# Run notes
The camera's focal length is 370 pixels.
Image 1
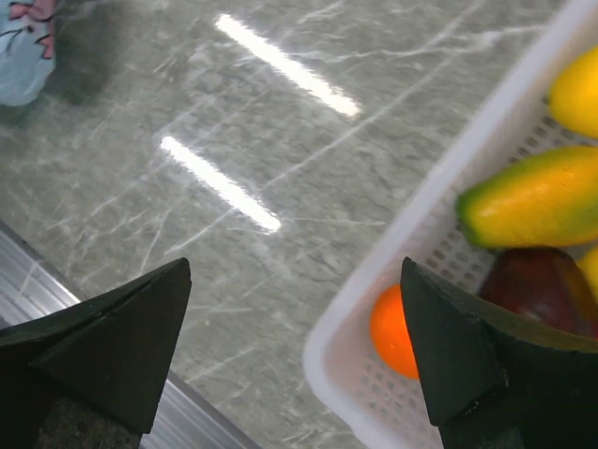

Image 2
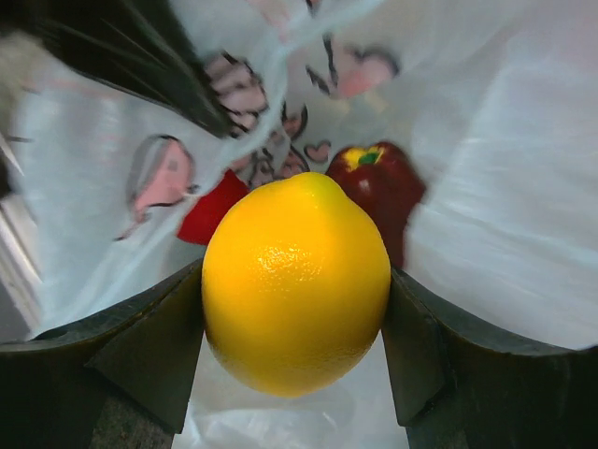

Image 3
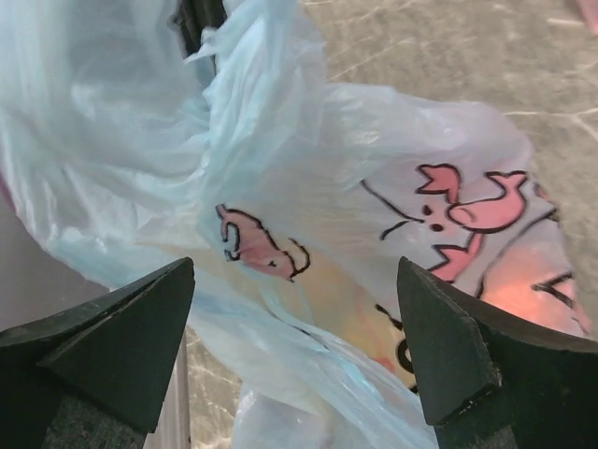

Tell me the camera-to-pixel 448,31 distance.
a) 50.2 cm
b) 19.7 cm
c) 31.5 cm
c

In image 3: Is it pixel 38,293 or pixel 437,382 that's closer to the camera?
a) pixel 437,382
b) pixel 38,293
a

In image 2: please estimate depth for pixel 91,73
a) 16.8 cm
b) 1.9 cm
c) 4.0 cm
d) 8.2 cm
a

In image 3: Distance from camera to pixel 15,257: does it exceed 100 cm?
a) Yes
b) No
b

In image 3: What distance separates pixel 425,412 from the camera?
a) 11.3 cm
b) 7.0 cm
a

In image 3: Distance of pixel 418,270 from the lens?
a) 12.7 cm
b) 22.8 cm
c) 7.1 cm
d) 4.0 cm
a

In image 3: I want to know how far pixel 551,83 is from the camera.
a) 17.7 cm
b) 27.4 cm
b

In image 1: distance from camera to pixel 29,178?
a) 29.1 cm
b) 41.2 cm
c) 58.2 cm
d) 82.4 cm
b

